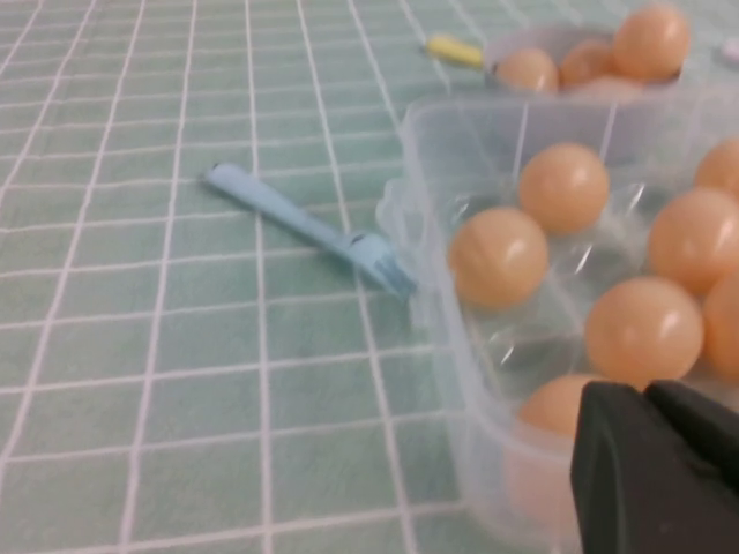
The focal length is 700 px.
the surface at x=591, y=509 distance from viewpoint (centimeters): 11
estimated depth of the surface at x=5, y=136 (centimeters): 46
the surface at x=82, y=359 distance from the surface at x=184, y=293 (centimeters): 6
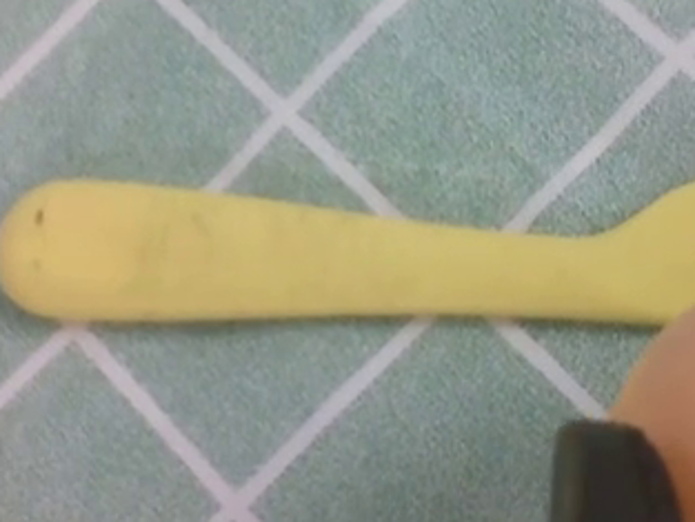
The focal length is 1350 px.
the yellow knife near x=403, y=252 distance from viewpoint (centimeters): 21
estimated depth of the surface at x=458, y=496 (centimeters): 20
the yellow knife near x=403, y=252 distance from the surface at x=194, y=514 (centimeters): 5
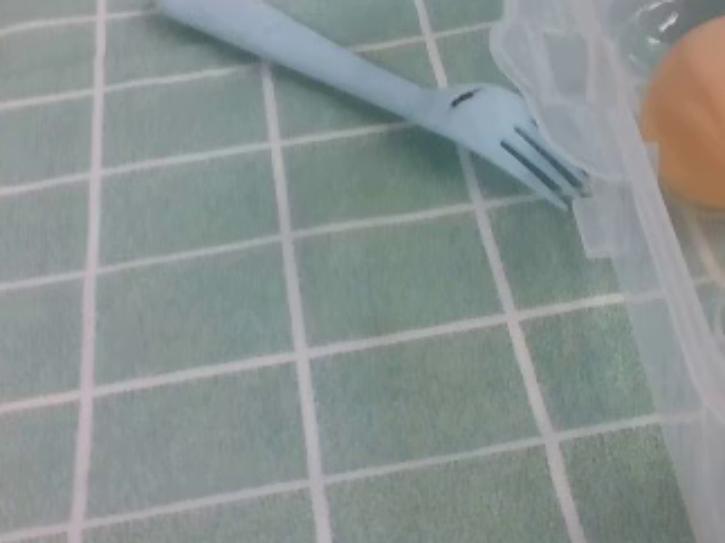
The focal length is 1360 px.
the surface at x=225, y=483 distance from viewpoint (centimeters): 28
estimated depth of the surface at x=703, y=97 (centimeters): 29
the surface at x=676, y=514 distance from the surface at x=476, y=106 (centimeters): 13
